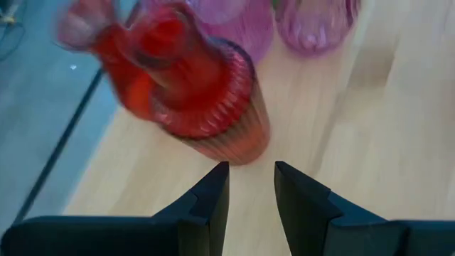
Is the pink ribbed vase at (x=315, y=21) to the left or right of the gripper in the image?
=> right
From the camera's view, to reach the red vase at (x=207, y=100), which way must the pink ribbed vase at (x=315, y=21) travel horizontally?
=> left
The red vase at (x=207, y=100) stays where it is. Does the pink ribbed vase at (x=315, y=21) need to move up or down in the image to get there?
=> down
